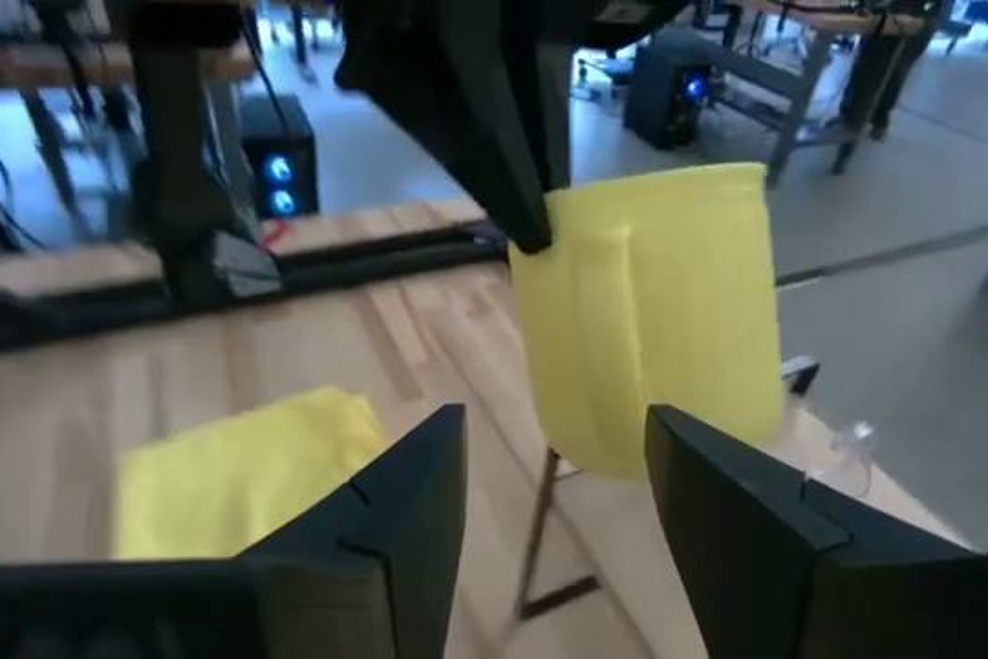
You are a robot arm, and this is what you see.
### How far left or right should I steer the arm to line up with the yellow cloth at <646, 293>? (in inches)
Right by 1.0 inches

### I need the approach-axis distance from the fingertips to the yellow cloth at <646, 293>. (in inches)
Around 2.2 inches

